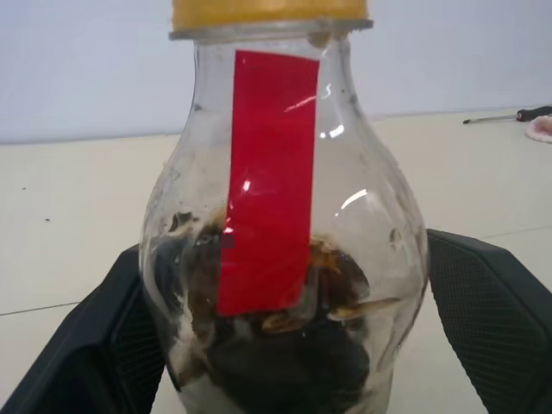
pixel (530, 127) depth estimate:
50.7 centimetres
pixel (353, 267) z distance from camera:
6.8 centimetres
pixel (460, 264) distance to camera:
7.6 centimetres
camera-to-pixel (450, 235) distance:
8.6 centimetres
distance camera to pixel (472, 254):
7.3 centimetres
